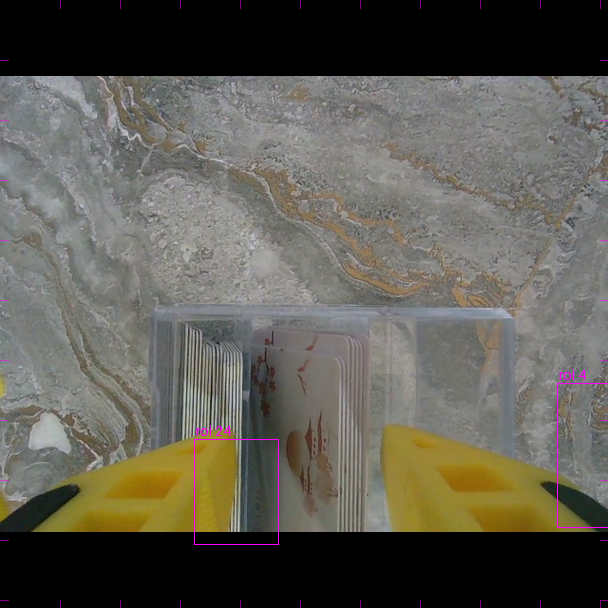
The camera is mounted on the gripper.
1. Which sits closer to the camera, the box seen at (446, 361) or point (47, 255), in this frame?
box seen at (446, 361)
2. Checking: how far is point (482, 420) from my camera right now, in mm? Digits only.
144
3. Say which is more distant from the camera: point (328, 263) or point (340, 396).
point (328, 263)
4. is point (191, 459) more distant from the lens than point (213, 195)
No.
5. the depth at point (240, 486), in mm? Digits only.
107
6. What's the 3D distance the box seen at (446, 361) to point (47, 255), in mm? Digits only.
185
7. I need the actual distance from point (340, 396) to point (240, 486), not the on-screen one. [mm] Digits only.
42
